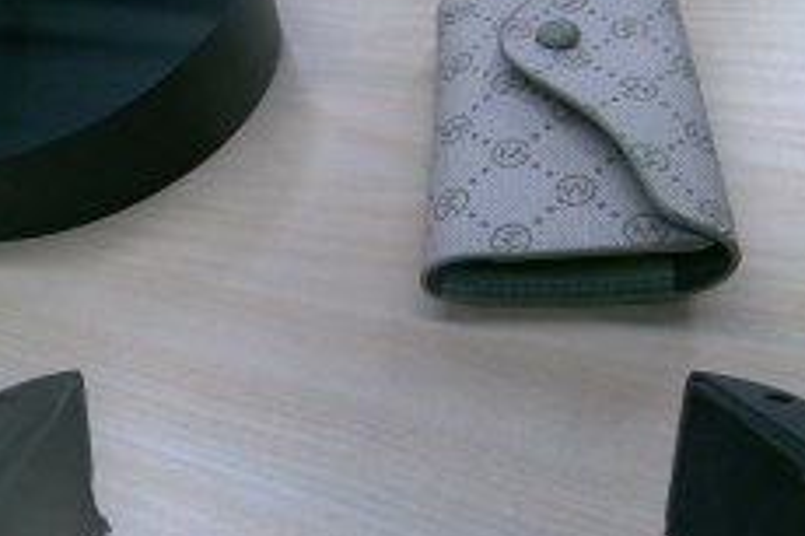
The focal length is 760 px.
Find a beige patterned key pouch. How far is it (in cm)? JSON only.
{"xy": [579, 215], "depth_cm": 16.2}
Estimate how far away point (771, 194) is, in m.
0.181
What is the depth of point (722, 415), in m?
0.088
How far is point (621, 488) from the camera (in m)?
0.148
